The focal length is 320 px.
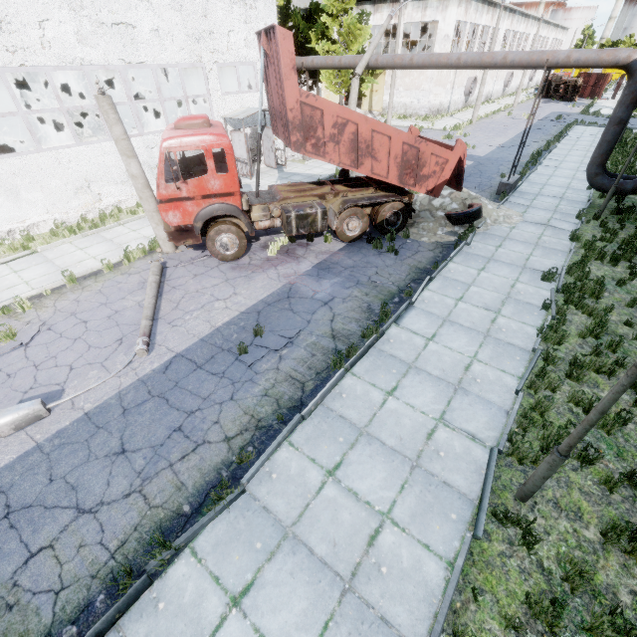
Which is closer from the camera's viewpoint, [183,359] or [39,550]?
[39,550]

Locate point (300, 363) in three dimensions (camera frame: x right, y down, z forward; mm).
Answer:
(-408, 1004, 7059)

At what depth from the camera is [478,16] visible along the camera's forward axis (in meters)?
33.7

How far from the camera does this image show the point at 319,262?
34.7 feet

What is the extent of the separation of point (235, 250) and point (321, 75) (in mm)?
19545

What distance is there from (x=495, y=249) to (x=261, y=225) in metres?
8.11

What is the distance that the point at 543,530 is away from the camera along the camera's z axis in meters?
4.52

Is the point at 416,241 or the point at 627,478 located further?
the point at 416,241

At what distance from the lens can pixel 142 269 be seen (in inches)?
409

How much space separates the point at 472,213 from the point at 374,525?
11.2m

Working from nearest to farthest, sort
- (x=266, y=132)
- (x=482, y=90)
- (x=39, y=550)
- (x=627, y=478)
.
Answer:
1. (x=39, y=550)
2. (x=627, y=478)
3. (x=266, y=132)
4. (x=482, y=90)

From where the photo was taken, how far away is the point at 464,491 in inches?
194

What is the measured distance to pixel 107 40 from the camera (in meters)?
12.1

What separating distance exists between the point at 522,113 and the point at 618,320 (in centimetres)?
4081

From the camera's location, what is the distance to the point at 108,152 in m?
13.5

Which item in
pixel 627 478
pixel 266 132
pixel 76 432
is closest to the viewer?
pixel 627 478

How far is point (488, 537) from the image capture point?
4.45 m

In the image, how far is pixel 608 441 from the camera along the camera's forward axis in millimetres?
5535

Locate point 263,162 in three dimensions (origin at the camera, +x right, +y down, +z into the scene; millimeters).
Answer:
(-3585, -10110, 20672)

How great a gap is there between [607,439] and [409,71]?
40.3m

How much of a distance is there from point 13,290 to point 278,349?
28.2 ft

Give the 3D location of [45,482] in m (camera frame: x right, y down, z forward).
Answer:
(-4.40, 2.64, 5.13)

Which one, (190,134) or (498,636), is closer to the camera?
(498,636)
